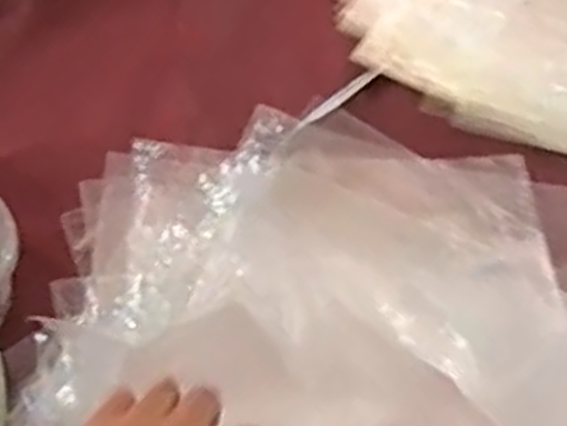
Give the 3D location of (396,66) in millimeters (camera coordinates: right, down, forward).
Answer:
(85, -113, 779)

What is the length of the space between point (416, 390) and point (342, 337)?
54 mm

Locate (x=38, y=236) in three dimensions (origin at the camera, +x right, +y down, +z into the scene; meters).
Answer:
(-0.185, 0.016, 0.692)

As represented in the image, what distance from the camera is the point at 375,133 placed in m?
0.76

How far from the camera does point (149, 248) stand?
2.155ft

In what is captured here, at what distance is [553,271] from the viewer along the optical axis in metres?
0.67

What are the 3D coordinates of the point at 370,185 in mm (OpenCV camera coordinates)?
(61, -19, 712)

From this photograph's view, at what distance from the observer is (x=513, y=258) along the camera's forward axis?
2.238 ft

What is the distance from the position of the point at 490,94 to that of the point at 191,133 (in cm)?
22.6

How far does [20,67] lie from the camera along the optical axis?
77.5 centimetres

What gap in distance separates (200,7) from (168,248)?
264 millimetres

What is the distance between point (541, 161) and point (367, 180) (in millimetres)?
129

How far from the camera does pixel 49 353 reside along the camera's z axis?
0.60m

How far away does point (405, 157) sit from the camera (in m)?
0.74

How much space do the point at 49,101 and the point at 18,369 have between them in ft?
0.84

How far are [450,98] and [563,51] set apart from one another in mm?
87

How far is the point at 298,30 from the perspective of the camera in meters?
0.82

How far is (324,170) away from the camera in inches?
28.07
